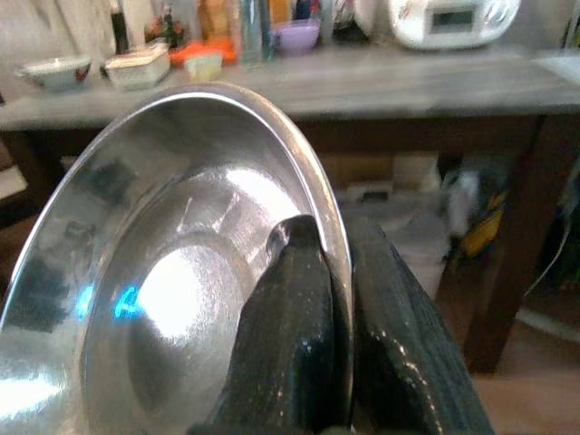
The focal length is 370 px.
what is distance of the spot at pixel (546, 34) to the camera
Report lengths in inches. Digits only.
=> 39.6
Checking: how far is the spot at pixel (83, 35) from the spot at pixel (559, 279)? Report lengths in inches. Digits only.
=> 61.7
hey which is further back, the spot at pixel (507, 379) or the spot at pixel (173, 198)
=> spot at pixel (507, 379)
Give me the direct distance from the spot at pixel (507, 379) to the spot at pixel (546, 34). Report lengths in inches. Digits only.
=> 35.8
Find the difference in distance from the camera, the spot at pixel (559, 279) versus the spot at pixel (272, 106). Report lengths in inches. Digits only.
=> 34.8
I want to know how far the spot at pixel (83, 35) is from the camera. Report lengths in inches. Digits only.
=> 45.6
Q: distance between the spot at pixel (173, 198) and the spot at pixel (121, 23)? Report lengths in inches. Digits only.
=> 34.8
